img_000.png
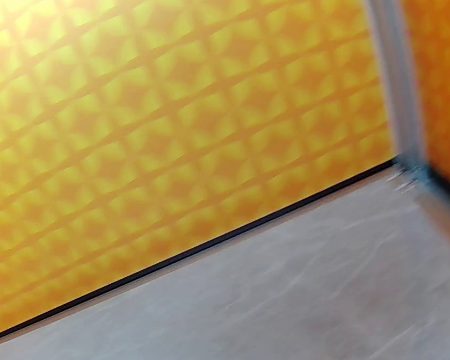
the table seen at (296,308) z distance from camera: 0.385 m
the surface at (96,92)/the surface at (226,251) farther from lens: The surface at (226,251)
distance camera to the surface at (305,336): 0.350 m
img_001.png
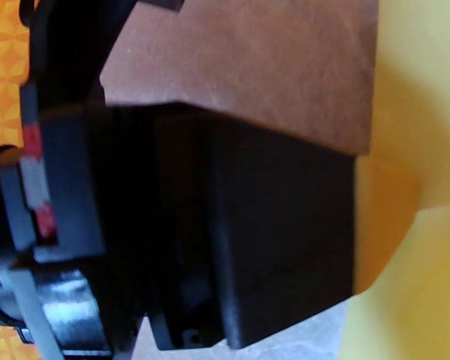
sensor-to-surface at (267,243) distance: 0.079 m
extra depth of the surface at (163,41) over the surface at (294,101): 0.088 m
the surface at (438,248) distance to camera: 0.099 m
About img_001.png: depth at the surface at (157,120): 0.078 m
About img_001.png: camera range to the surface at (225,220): 0.078 m
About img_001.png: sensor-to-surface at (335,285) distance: 0.082 m
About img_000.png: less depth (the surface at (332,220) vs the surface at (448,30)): The surface at (448,30)
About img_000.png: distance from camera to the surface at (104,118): 0.458 m
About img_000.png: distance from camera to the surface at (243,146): 0.506 m
